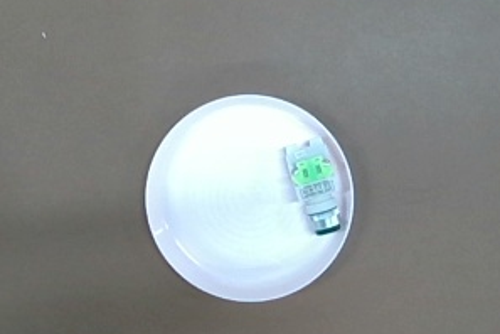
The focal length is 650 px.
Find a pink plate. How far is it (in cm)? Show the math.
Pixel: (223, 233)
Endpoints: (176, 124), (324, 272)
Size in pixels = sqrt((324 - 176)**2 + (272 - 124)**2) = 209 px
True size ~ 18.6 cm
Distance = focal length * true size / size in pixels = 650 * 18.6 / 209 = 57.8 cm
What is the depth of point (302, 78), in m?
0.58
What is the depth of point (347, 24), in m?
0.57
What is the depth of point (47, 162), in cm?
59.7
